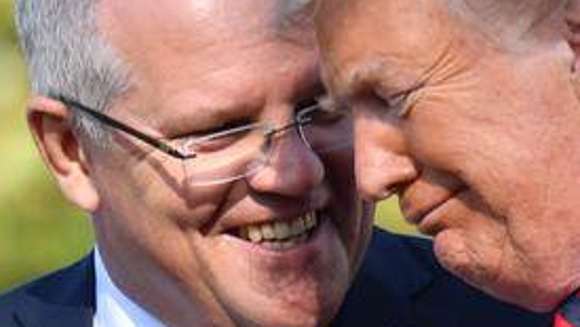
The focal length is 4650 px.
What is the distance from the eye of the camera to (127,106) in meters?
6.93

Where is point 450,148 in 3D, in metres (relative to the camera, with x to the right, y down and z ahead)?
(0.19, -0.02, 5.38)

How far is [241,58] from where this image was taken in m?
6.68

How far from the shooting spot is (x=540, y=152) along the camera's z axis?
5265mm

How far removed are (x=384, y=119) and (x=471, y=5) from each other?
0.33 metres

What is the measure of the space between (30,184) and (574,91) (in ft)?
29.2

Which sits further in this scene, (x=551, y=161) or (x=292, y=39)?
(x=292, y=39)

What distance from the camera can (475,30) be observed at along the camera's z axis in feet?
17.2

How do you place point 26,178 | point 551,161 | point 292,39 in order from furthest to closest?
point 26,178
point 292,39
point 551,161

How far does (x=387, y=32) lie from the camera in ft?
17.7

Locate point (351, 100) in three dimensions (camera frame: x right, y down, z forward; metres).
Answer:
(0.07, -0.08, 5.57)

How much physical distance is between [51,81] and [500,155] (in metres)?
2.01

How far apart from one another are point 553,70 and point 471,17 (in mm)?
119

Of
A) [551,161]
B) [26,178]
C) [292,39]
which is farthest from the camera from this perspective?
[26,178]

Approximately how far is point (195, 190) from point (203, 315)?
0.21m

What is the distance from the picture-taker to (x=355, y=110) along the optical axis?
5.61 m

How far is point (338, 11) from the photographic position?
549cm

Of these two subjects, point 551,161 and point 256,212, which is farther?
point 256,212

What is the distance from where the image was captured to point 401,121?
18.0ft

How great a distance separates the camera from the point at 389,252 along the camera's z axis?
760 centimetres

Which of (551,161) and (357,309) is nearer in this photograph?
(551,161)

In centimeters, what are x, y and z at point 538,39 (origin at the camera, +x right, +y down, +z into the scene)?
(28, -14, 522)

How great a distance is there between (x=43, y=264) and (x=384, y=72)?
874cm
